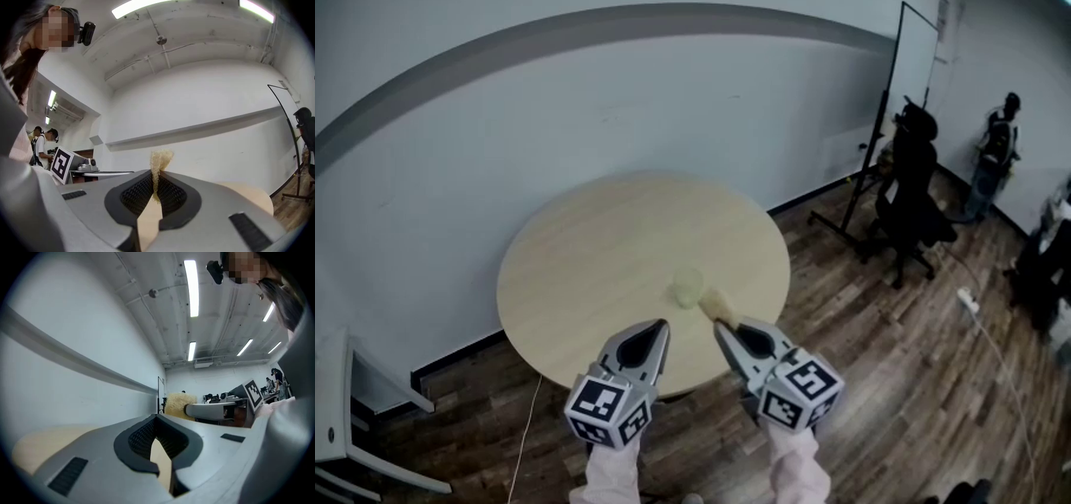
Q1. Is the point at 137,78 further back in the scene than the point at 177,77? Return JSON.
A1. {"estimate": true}

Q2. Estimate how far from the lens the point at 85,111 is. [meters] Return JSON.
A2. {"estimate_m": 2.42}

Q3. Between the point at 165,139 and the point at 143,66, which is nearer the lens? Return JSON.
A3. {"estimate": "point at 165,139"}

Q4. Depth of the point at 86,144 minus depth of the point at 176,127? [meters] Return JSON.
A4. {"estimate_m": 0.62}

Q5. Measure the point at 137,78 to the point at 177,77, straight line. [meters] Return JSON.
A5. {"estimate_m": 1.00}

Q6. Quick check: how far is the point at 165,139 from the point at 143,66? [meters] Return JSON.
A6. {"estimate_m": 1.62}

